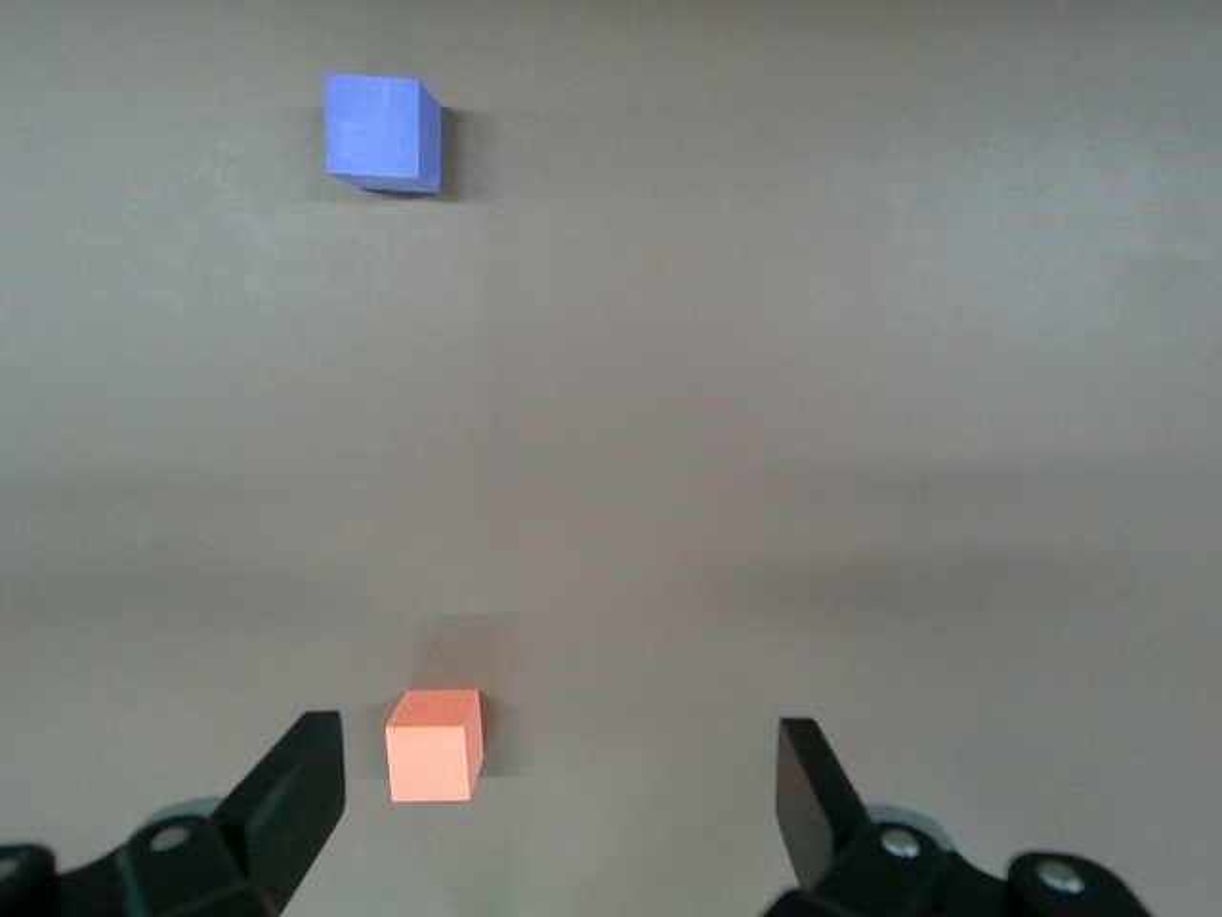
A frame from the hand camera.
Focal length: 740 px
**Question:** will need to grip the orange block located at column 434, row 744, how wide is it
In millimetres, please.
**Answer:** 76 millimetres

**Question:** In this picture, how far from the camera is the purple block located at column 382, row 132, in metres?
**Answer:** 0.468 metres

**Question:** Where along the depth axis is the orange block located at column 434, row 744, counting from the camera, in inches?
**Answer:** 21.8 inches

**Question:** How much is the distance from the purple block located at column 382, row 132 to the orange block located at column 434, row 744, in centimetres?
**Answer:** 43.1 centimetres

